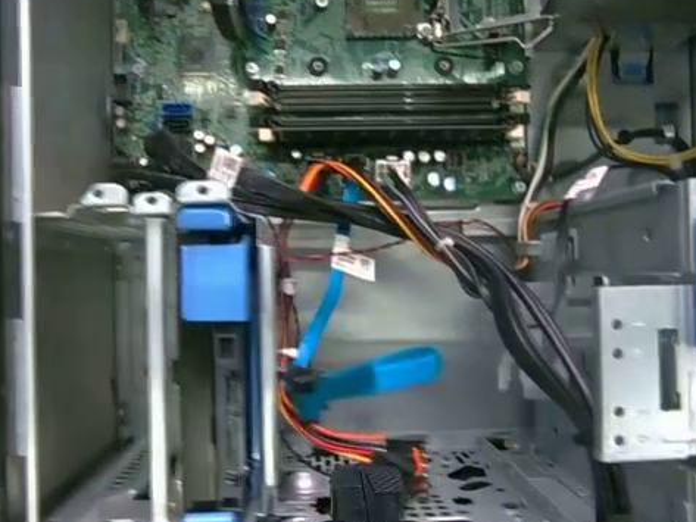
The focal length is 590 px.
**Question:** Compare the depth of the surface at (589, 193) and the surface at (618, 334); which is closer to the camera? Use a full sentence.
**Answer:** In the comparison between the surface at (589, 193) and the surface at (618, 334), the closer to the camera is the surface at (618, 334).

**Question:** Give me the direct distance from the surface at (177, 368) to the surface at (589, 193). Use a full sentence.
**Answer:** The actual distance between the surface at (177, 368) and the surface at (589, 193) is close to 20.0 cm.

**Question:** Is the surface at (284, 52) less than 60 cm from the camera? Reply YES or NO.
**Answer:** YES

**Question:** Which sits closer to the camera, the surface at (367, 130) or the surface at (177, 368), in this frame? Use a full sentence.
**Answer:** The surface at (367, 130) and the surface at (177, 368) differ in depth, and the closer of them is the surface at (177, 368).

